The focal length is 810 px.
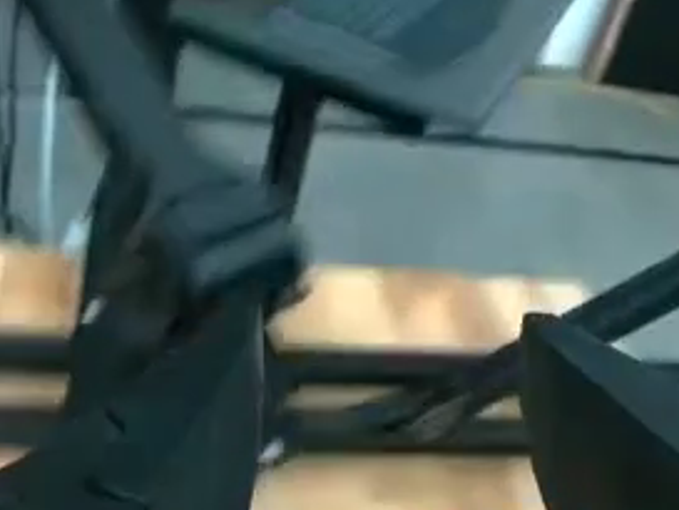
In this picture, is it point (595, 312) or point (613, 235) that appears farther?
point (613, 235)

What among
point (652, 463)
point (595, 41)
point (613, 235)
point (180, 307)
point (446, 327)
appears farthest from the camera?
point (595, 41)

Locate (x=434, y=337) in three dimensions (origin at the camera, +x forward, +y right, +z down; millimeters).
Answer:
(598, 68, 59)

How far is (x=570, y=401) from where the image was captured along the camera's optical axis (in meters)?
0.090

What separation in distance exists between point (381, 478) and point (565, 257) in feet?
5.666

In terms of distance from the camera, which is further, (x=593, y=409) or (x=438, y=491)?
(x=438, y=491)

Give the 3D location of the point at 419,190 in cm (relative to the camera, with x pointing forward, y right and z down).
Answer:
(224.1, 21.9, -18.2)

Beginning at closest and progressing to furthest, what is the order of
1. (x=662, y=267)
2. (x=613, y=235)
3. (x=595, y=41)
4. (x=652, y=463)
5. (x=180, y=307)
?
(x=652, y=463) < (x=180, y=307) < (x=662, y=267) < (x=613, y=235) < (x=595, y=41)

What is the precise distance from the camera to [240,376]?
0.282 feet

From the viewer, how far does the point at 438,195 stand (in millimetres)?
2237

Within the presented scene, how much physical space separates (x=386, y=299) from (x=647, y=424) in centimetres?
54.7

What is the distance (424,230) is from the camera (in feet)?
6.854

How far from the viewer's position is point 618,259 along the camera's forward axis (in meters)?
2.167

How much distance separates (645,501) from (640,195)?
257.2cm

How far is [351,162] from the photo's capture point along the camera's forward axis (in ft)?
7.558

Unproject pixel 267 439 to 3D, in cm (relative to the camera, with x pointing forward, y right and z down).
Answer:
(46.9, -4.2, 10.5)

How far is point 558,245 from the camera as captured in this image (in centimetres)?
216.4

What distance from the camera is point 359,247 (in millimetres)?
1968

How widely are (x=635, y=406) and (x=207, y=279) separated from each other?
0.911 feet

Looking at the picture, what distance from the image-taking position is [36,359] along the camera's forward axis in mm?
494

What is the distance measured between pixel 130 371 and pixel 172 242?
0.245 ft

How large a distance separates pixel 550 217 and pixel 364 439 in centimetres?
188.4

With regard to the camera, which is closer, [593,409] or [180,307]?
[593,409]
